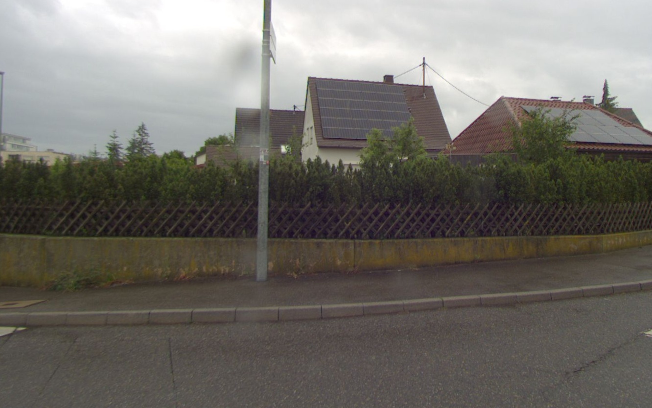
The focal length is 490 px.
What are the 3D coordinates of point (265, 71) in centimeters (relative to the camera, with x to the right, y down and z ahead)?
(-91, -193, 731)

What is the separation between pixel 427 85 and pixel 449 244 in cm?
2890

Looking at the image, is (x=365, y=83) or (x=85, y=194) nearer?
(x=85, y=194)

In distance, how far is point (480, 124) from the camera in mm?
22220

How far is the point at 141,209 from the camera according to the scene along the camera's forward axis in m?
8.11

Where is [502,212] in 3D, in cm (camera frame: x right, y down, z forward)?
(319, 16, 859)

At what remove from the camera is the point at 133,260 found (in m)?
8.08

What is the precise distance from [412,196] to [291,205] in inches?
81.1

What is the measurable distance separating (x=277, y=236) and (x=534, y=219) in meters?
4.79

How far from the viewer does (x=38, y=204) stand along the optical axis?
8.48m

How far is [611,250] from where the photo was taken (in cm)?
902

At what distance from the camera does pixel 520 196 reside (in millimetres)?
8510

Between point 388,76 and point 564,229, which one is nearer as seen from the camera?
point 564,229

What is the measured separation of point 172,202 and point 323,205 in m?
2.50

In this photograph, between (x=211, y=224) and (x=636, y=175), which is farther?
(x=636, y=175)

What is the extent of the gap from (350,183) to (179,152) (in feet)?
114

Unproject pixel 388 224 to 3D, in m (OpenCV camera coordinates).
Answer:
(1.04, 0.32, 8.00)

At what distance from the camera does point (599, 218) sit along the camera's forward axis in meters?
9.14

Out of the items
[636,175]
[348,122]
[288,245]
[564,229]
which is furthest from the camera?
[348,122]

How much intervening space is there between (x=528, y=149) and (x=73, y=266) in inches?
463

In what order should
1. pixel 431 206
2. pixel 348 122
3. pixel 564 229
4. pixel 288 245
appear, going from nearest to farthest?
pixel 288 245
pixel 431 206
pixel 564 229
pixel 348 122

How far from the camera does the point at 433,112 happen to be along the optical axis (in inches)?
1316

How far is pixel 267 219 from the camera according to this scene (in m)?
8.27
